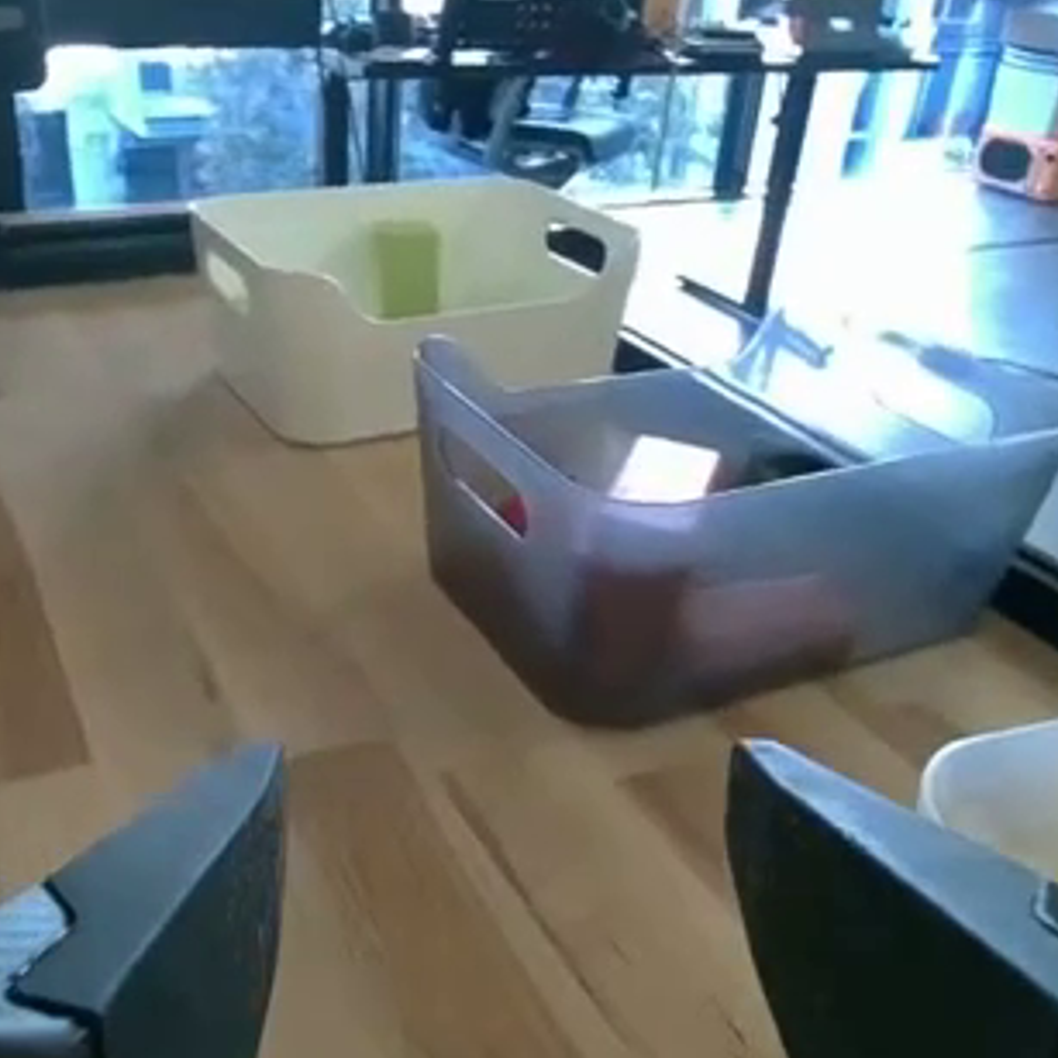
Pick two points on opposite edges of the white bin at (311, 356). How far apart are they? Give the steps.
Physical size: about 19.2 cm
Edges: (218, 325), (623, 293)
Size in pixels = sqrt((623 - 218)^2 + (325 - 293)^2) = 406 px
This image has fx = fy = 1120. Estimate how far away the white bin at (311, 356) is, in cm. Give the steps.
Depth = focal length * physical size / size in pixels = 1120 * 19.2 / 406 = 53.0 cm
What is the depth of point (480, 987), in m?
0.266
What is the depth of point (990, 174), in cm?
458.9
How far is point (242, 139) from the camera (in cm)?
249.9
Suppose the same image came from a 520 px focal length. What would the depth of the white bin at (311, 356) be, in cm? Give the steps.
Depth = focal length * physical size / size in pixels = 520 * 19.2 / 406 = 24.6 cm
